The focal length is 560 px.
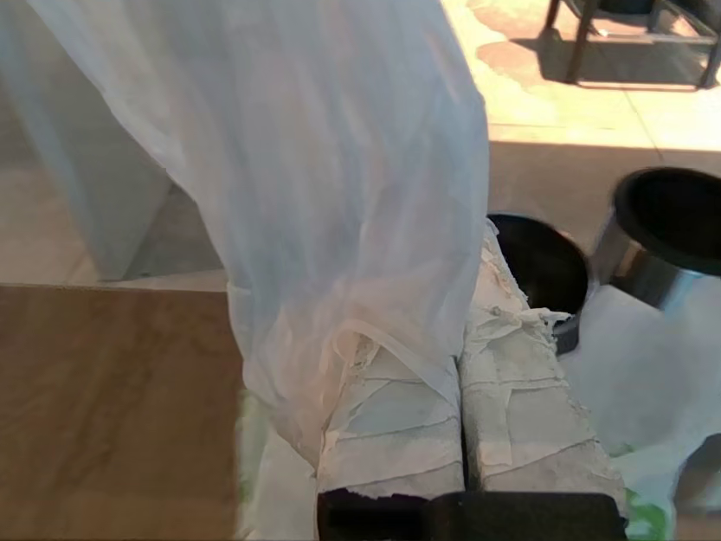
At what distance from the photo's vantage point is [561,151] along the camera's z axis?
1.320 m

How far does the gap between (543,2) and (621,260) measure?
1.719m

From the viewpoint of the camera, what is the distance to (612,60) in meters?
1.687

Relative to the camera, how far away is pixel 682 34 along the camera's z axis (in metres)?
1.832

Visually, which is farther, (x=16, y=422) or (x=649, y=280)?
(x=16, y=422)

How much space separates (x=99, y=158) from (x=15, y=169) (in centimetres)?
50.1

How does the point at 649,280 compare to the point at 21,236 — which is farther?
the point at 21,236

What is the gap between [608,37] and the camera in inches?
71.03

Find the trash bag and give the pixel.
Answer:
(319, 163)

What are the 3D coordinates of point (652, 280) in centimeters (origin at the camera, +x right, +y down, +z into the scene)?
(34.8, 1.2, 64.9)

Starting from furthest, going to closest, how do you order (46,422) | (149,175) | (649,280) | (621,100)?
1. (621,100)
2. (149,175)
3. (46,422)
4. (649,280)

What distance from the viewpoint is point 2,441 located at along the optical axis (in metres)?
0.817

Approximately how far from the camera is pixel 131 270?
3.447ft

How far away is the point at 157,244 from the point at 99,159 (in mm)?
215

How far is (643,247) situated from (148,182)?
35.35 inches

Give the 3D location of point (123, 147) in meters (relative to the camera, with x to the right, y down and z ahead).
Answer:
(-0.419, -0.218, 1.009)

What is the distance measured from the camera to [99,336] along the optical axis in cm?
94.8

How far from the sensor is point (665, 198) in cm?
74.4
